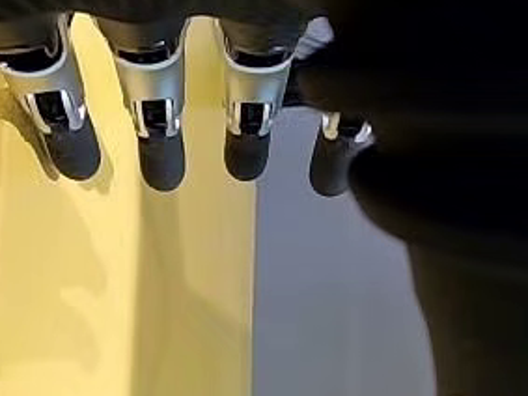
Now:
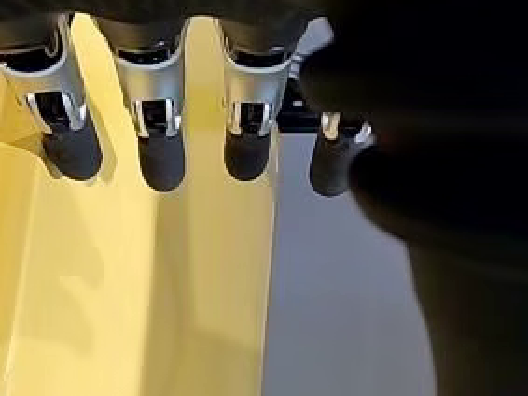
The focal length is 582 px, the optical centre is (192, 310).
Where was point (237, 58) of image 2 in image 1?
on the gripper
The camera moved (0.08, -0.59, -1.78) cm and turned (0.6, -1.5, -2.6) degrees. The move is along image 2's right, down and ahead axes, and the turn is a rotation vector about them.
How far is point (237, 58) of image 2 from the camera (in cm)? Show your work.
Match in image 1: it moves with the camera, so can't triangulate
Depth by eye ≈ 13.6 cm
